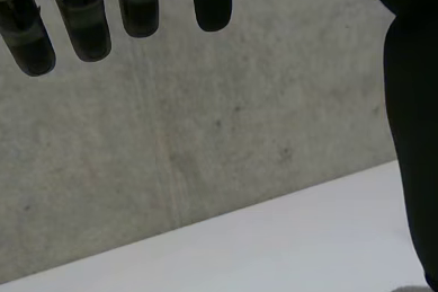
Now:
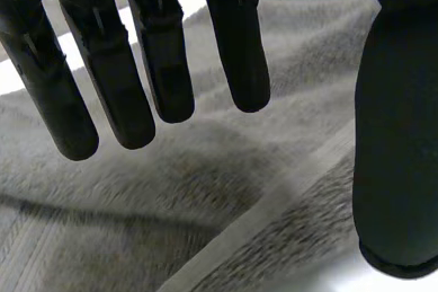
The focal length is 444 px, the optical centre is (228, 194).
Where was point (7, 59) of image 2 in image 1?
[111, 249]
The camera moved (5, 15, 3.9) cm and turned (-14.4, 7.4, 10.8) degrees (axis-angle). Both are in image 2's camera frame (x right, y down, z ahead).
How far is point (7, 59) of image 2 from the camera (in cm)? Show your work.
In image 1: (111, 249)
Lens distortion: small
With the camera's turn undone = (111, 249) rotated by (14.4, -7.4, -10.8) degrees = (50, 165)
Shift in y = 165 - 59 = 106 px
Pixels from centre = 165 - 194 = -29 px
Depth = (focal length × move down - pixels from centre × move ahead) / shift = (444 × 15 - (-29) × 3.9) / 106 = (6660 - (-113.1)) / 106 = 6773.1 / 106 = 63.9 cm
